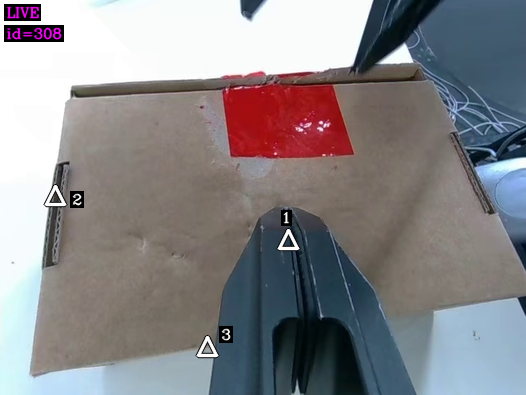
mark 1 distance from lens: 8.2 centimetres
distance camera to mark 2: 9.7 centimetres
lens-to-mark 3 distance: 7.5 centimetres
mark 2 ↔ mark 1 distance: 7.2 centimetres
